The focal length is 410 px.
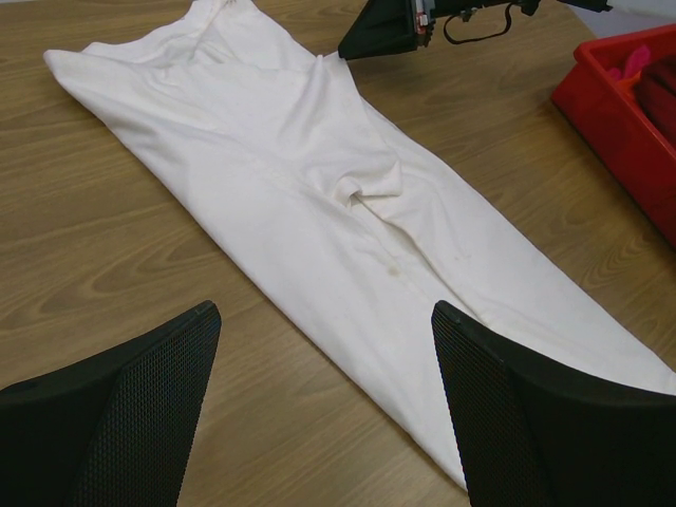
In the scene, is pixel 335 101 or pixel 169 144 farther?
pixel 335 101

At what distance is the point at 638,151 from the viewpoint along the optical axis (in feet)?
1.66

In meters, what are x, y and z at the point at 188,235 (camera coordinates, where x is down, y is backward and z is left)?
(-0.020, -0.347, 0.128)

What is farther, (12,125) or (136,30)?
(136,30)

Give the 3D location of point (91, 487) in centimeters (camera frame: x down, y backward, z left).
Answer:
(4.2, -7.6, 4.6)

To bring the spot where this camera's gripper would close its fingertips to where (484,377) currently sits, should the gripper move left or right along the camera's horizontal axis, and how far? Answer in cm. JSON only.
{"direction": "right", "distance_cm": 4.1}

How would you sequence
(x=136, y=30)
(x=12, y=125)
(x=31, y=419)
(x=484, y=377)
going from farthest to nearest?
(x=136, y=30) > (x=12, y=125) > (x=484, y=377) > (x=31, y=419)

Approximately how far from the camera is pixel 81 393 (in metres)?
0.07

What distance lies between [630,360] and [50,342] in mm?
521

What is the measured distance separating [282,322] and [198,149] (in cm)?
16.9

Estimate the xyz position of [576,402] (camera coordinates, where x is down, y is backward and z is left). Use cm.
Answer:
(2.1, -6.1, -3.5)

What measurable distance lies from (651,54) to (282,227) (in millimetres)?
643

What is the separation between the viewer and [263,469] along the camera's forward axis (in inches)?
11.42

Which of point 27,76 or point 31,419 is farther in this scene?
point 27,76

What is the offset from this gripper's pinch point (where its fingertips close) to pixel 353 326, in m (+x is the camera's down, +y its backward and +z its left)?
(0.038, -0.194, -0.017)

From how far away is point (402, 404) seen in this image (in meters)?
0.33

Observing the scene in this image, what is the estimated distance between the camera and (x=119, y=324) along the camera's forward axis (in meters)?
0.30

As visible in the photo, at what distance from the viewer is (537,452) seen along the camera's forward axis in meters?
0.07

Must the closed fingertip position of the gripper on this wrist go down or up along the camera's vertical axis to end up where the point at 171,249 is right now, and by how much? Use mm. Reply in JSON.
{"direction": "up", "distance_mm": 26}

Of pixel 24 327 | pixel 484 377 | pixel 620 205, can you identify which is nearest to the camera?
pixel 484 377

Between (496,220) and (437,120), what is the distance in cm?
14.3

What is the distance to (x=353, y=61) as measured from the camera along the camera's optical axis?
499 millimetres

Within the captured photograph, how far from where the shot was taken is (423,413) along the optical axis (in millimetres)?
338

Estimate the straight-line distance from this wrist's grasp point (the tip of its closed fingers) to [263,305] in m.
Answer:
0.20

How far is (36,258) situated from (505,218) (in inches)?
17.42

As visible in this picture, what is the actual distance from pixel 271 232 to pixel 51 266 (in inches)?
6.60

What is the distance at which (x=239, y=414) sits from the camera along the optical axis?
0.986ft
